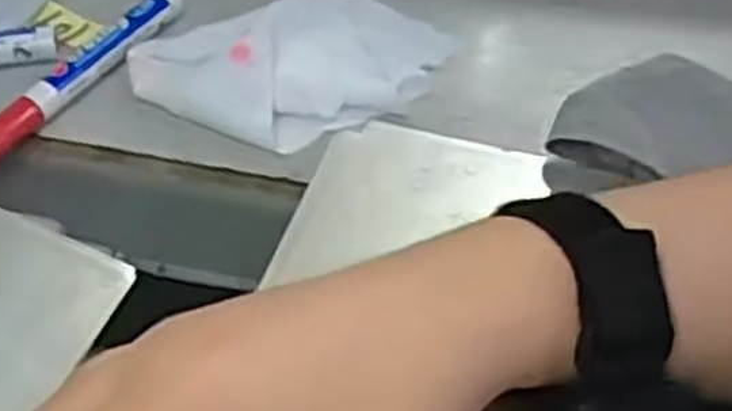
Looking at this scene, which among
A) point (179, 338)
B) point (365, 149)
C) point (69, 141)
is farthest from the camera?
point (69, 141)

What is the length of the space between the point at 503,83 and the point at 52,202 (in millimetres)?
206

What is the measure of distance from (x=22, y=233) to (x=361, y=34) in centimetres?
19.1

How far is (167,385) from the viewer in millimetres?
261

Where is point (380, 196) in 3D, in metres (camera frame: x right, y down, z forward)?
(0.005, -0.004, 0.400)

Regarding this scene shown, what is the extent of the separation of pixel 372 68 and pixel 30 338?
0.198 metres

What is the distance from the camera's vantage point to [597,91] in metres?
0.425

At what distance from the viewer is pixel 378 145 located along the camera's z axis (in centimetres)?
41.9

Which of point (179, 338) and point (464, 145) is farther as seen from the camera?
point (464, 145)

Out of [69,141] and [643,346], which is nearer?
[643,346]

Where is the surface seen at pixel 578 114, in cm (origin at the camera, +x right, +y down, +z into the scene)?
(8.2, -3.5, 40.7)

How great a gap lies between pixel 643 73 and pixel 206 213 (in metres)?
0.198

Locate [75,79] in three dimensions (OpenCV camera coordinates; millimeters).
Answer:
(-131, -57, 462)

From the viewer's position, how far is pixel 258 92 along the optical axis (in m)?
0.454

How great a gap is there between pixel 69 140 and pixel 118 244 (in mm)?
74

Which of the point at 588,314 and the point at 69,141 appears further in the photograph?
the point at 69,141

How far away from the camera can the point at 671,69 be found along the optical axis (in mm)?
466

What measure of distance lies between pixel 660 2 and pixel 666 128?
12.3 cm

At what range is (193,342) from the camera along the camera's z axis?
10.69 inches

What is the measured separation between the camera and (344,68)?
1.534 feet

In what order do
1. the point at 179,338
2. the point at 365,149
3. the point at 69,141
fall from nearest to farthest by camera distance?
1. the point at 179,338
2. the point at 365,149
3. the point at 69,141

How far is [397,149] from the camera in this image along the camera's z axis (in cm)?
41.8

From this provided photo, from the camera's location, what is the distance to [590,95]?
417 millimetres
